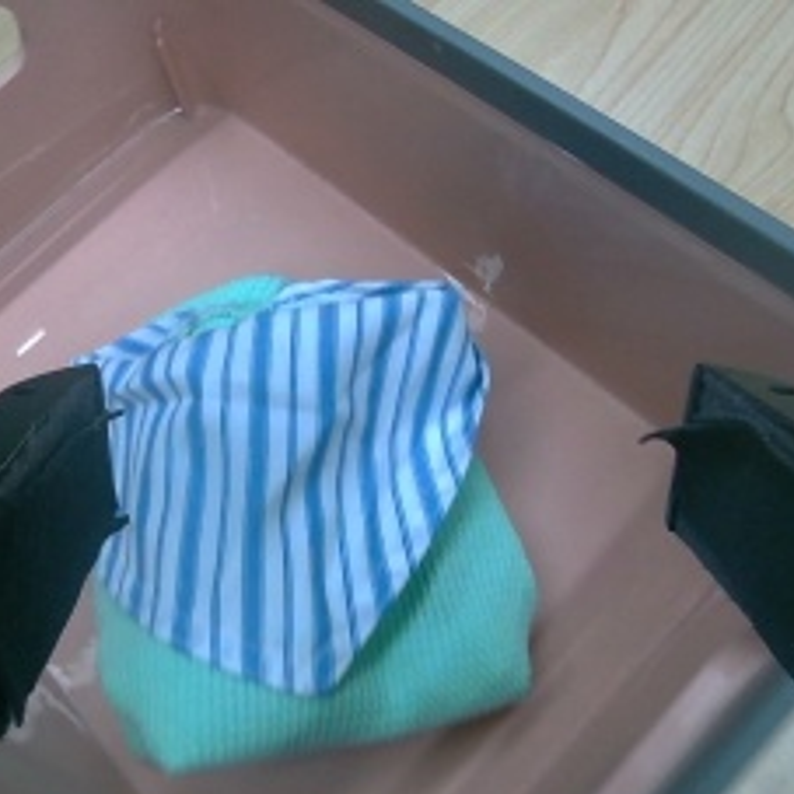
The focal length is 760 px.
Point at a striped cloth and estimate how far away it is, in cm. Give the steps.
Position in the image: (295, 428)
Opposite edges: (283, 290), (302, 692)
Size in pixels = √((302 − 283)² + (692 − 290)²) = 402 px
Real size ≈ 9.7 cm
Depth = focal length × real size / size in pixels = 760 × 9.7 / 402 = 18.3 cm
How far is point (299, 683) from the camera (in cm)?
16.2
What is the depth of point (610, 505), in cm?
21.3
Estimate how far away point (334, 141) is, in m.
0.245
